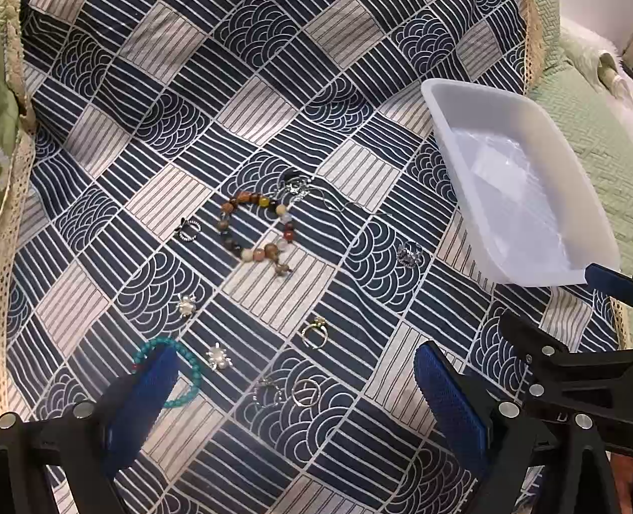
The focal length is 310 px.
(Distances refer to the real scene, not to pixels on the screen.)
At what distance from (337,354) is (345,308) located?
40 millimetres

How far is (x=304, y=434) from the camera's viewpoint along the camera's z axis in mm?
211

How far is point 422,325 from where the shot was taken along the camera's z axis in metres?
0.261

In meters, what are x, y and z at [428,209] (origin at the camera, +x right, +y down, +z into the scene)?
(0.122, -0.052, 0.319)

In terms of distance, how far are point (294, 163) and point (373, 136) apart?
11.1 centimetres

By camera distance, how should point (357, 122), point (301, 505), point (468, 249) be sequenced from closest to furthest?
point (301, 505) < point (468, 249) < point (357, 122)

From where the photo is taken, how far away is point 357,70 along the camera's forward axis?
33.2 centimetres

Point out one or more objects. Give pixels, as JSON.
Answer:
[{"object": "silver ring", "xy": [410, 253]}, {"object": "turquoise bracelet", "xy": [191, 392]}, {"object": "dark ring", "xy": [189, 231]}, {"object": "gold ring", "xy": [314, 331]}, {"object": "silver chain", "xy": [298, 188]}, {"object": "brown beaded bracelet", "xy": [258, 228]}]

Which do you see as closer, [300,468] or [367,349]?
[300,468]

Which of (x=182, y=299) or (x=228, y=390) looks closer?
(x=228, y=390)

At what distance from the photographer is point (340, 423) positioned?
217mm

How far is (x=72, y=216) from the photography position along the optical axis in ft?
0.903

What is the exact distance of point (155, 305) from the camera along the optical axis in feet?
0.798

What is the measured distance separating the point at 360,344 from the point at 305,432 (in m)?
0.085

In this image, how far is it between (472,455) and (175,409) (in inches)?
8.64

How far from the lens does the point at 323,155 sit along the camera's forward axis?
1.091 ft

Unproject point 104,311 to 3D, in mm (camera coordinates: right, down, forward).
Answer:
(-193, 51, 233)

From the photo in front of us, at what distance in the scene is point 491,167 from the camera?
1.184ft
